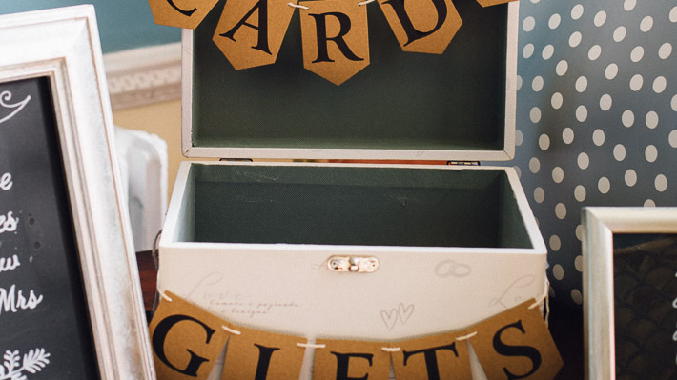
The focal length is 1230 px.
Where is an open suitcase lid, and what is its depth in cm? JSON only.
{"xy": [391, 78], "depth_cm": 124.7}
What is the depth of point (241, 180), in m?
1.194
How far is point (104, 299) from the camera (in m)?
0.908
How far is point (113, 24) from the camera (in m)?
1.558
